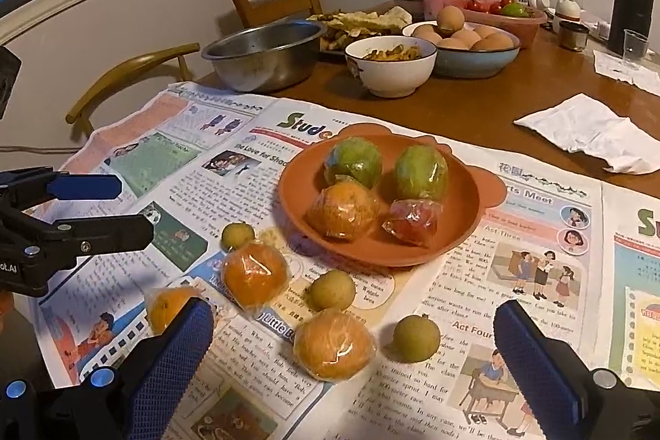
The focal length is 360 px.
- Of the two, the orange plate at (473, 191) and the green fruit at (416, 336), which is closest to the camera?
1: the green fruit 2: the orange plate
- 1
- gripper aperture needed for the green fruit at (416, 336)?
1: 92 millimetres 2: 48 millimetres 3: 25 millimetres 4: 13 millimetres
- 3
